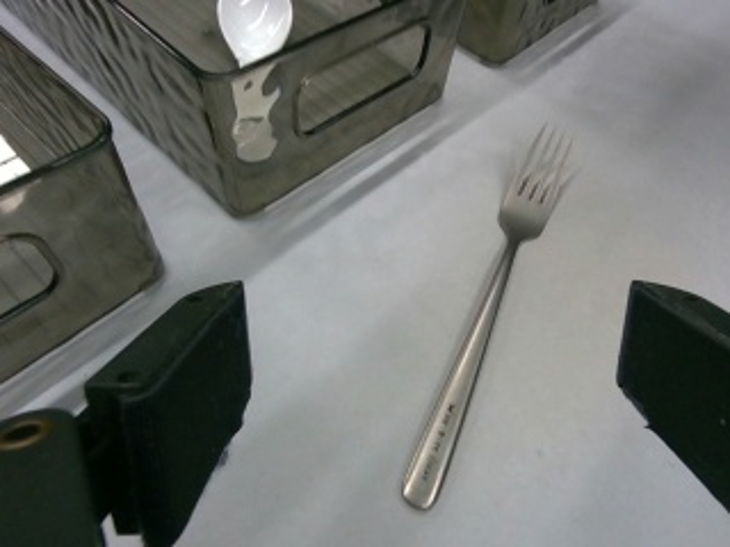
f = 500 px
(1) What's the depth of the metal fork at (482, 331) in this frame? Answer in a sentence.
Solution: The camera sees the metal fork at (482, 331) at a depth of 20.7 centimeters.
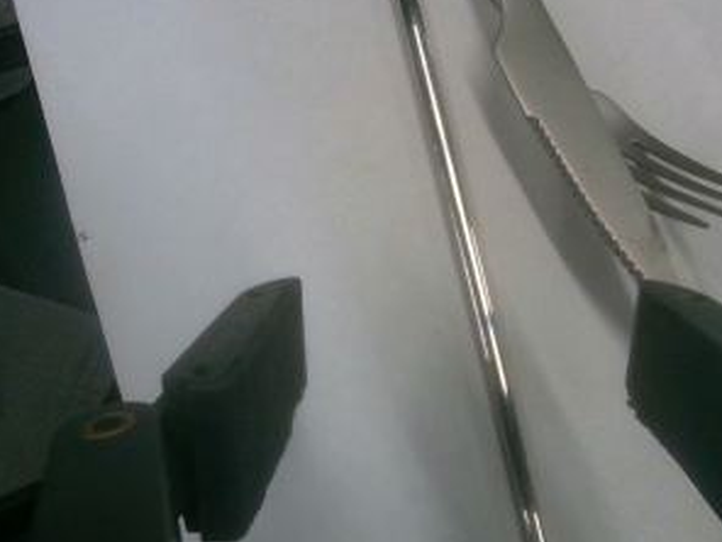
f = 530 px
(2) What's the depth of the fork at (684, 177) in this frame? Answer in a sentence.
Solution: The camera sees the fork at (684, 177) at a depth of 14.5 centimeters.
